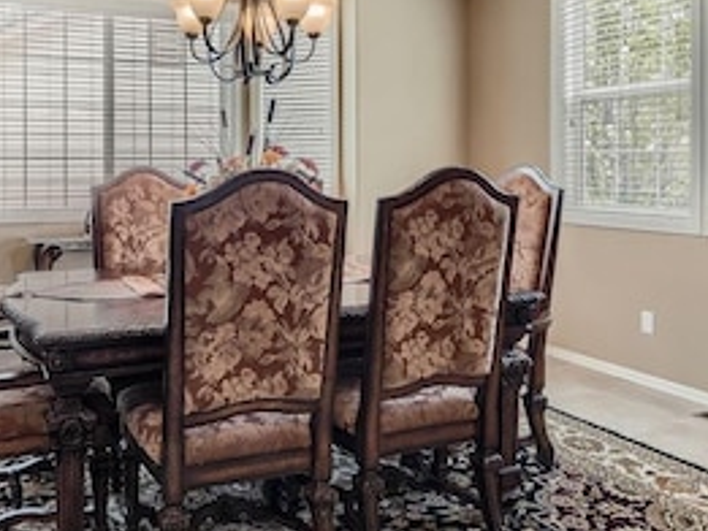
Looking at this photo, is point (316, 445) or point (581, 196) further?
point (581, 196)

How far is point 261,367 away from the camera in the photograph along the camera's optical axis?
6.89 ft

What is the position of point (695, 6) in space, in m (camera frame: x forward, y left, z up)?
(4.09, -1.71, 1.34)

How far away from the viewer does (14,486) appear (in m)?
2.88

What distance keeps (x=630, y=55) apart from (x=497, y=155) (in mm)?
1161

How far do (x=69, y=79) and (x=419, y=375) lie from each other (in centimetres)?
350

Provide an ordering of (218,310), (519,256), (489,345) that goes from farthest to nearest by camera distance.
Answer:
(519,256) > (489,345) > (218,310)

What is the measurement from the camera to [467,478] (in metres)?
3.16

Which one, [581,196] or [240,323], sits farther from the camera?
[581,196]

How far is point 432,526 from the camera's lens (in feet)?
9.13

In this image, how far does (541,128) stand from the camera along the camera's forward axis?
5.07 metres

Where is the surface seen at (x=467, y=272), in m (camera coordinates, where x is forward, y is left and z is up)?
(2.36, -0.32, -0.01)

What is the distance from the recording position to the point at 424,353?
2380 millimetres

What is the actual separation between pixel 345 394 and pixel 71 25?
11.5 feet

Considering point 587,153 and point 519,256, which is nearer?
point 519,256

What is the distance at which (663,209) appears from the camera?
4.44m

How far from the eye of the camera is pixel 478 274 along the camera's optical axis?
93.6 inches

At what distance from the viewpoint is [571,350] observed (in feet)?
16.7

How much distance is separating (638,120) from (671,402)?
1.50 m

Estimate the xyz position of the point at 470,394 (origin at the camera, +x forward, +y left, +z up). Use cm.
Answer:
(257, -34, -38)

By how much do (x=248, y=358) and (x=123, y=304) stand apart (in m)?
0.66

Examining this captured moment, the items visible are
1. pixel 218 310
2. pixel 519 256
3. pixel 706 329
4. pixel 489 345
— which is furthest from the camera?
pixel 706 329

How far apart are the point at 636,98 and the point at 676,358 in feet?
4.62
